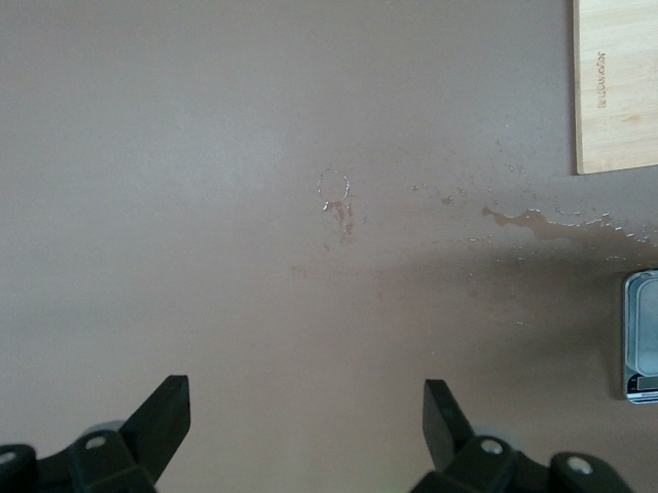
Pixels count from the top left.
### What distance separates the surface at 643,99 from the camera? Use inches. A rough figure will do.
21 in.

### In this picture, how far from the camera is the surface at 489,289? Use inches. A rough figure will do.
23 in.

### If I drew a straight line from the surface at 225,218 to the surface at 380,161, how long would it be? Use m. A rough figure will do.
0.24 m.

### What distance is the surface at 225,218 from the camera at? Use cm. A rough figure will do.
58 cm.

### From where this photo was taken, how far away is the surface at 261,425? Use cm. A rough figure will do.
64 cm.

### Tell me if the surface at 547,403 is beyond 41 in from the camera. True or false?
False.

